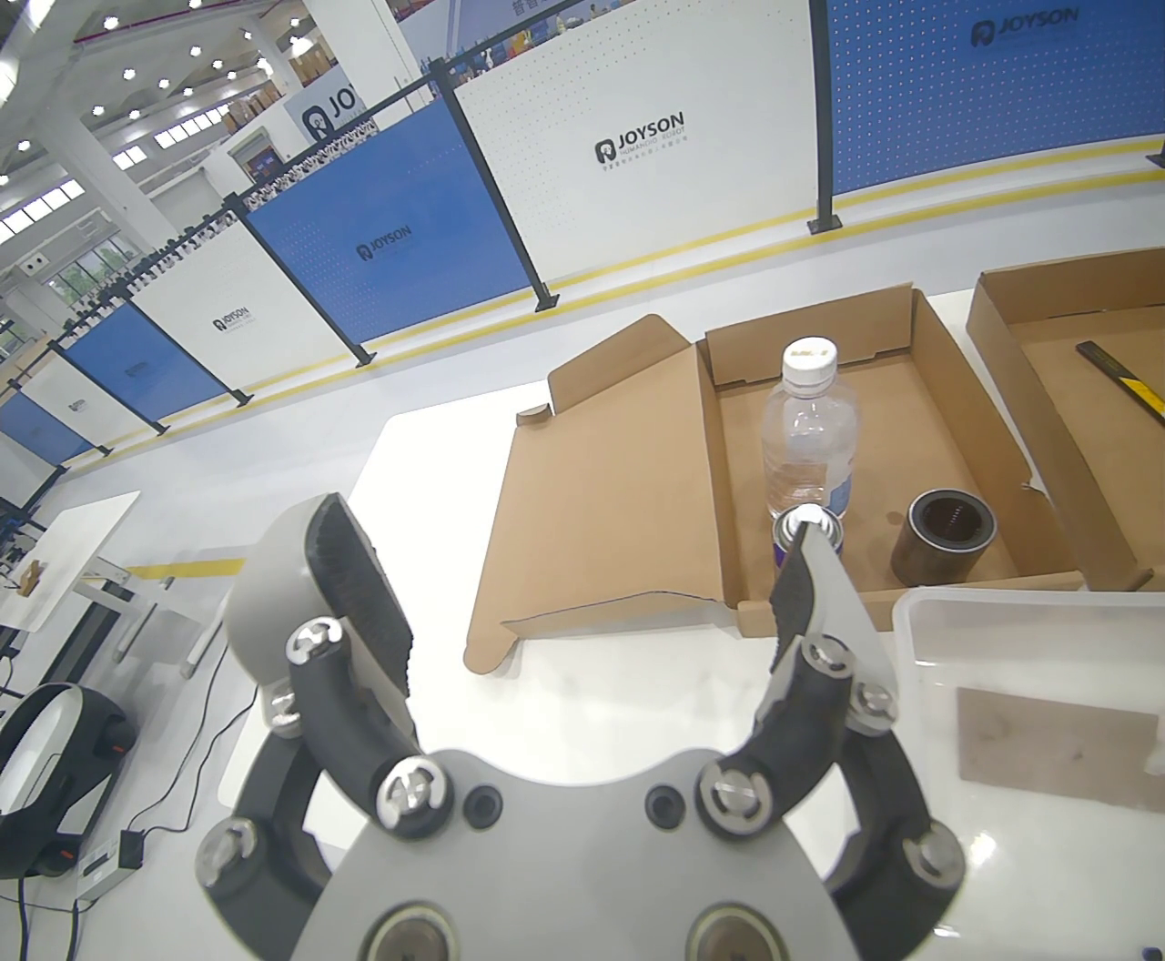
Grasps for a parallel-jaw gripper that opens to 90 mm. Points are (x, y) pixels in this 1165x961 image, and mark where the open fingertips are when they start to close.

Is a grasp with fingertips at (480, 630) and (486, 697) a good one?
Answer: No

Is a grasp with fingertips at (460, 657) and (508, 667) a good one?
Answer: Yes

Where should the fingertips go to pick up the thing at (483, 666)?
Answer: [[456, 660], [514, 663]]

